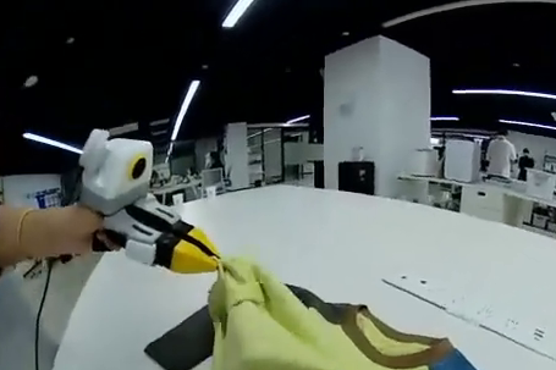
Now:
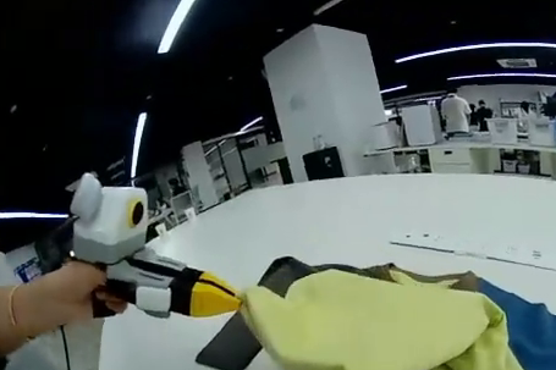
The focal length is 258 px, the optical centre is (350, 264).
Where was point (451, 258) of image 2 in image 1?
[440, 316]
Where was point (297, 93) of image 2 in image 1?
[349, 100]
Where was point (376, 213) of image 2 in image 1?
[383, 242]
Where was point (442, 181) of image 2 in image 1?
[464, 223]
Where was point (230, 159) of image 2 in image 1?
[271, 148]
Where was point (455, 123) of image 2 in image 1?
[497, 166]
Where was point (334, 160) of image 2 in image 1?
[368, 175]
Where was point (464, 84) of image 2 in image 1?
[514, 130]
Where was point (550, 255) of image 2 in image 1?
[554, 339]
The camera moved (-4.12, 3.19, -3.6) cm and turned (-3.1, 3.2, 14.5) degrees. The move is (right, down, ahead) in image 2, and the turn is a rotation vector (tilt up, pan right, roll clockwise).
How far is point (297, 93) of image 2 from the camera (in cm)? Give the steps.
Match in image 1: (349, 100)
Lens distortion: too large to triangulate
Depth by eye ≈ 253.8 cm
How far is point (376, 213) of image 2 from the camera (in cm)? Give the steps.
Match in image 1: (383, 242)
Lens distortion: small
With the camera's turn undone = (383, 242) rotated by (3.1, -3.2, -14.5) degrees = (360, 222)
Disparity in x = 360 - 376 = -16 px
Pixels from centre = 360 - 350 = 10 px
Depth = (focal length · move right - pixels from centre · move ahead) / disparity = (258 · (-4.12) - 10 · (-3.6)) / (-16) = (-1062.96 - (-36)) / (-16) = -1026.96 / (-16) = 64.2 cm
